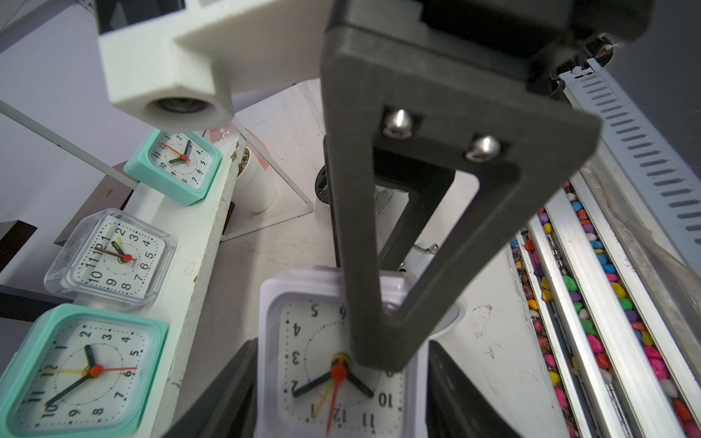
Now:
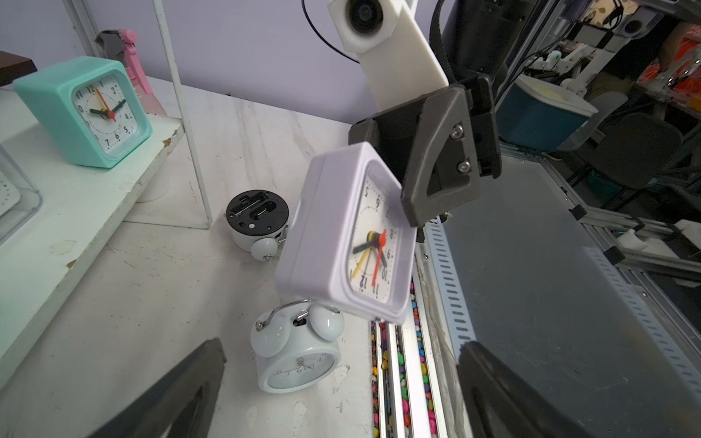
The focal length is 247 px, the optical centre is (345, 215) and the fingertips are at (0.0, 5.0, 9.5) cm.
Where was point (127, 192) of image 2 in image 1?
[216, 211]
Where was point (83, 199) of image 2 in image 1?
[195, 229]
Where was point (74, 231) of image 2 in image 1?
[193, 255]
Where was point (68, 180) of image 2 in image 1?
[186, 218]
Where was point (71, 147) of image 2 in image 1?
[176, 195]
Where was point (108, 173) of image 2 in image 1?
[205, 202]
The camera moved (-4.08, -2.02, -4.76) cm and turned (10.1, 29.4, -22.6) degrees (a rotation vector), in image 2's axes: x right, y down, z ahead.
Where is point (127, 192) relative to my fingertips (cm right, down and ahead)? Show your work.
Same point in image 1: (216, 211)
Lens distortion: small
With the camera's turn undone = (216, 211) rotated by (-10.1, -29.4, 22.6) degrees = (-15, 151)
Parallax in x = -15 − 127 = -142 px
Pixels from centre = -15 − 345 = -360 px
Depth = (focal length × move right − pixels from centre × move ahead) / parallax = (247 × (-4.08) − (-360) × (-4.76)) / (-142) = (-1007.76 − 1713.6) / (-142) = -2721.36 / (-142) = 19.2 cm
Right of the camera = (x − centre x) × depth / focal length = (127 − 345) × 19.2 / 247 = -16.9 cm
Down from the camera = (y − centre y) × depth / focal length = (192 − 215) × 19.2 / 247 = -1.8 cm
Offset = (right, down, depth) − fingertips = (-16.9, -1.8, 19.2) − (0.0, 5.0, 9.5) = (-16.9, -6.8, 9.7) cm
Between the fingers? no
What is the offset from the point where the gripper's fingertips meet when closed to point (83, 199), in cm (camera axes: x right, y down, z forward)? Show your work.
Same point in image 1: (195, 229)
Lens distortion: small
With the camera's turn undone = (195, 229) rotated by (-10.1, -29.4, 22.6) degrees = (-90, 159)
Parallax in x = -90 − 83 = -173 px
Pixels from centre = -90 − 345 = -435 px
Depth = (focal length × move right − pixels from centre × move ahead) / parallax = (247 × (-4.08) − (-435) × (-4.76)) / (-173) = (-1007.76 − 2070.6) / (-173) = -3078.36 / (-173) = 17.8 cm
Right of the camera = (x − centre x) × depth / focal length = (83 − 345) × 17.8 / 247 = -18.9 cm
Down from the camera = (y − centre y) × depth / focal length = (199 − 215) × 17.8 / 247 = -1.2 cm
Offset = (right, down, depth) − fingertips = (-18.9, -1.2, 17.8) − (0.0, 5.0, 9.5) = (-18.9, -6.2, 8.3) cm
Between the fingers? no
